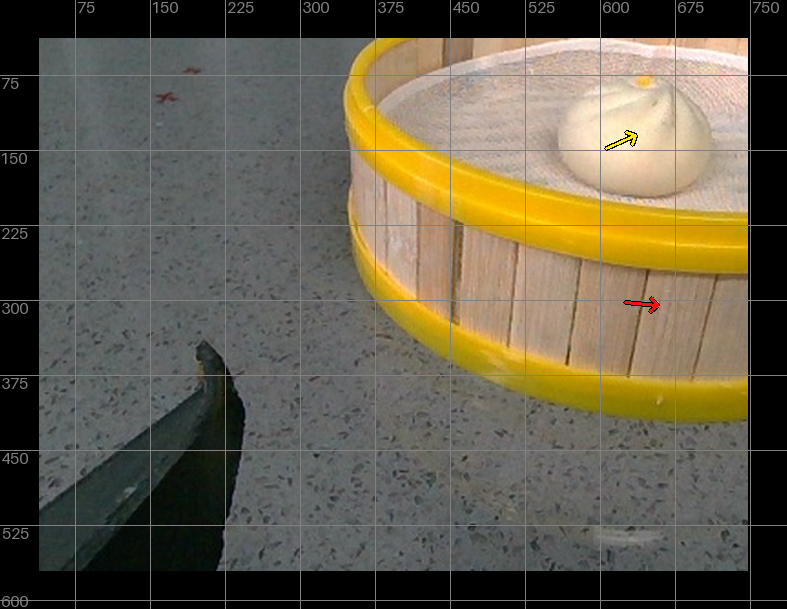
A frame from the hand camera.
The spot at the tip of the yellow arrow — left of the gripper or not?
no

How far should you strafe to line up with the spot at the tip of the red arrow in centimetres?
right 3.9

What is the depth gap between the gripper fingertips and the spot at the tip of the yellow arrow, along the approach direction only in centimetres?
16.5

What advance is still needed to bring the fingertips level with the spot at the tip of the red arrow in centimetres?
8.0

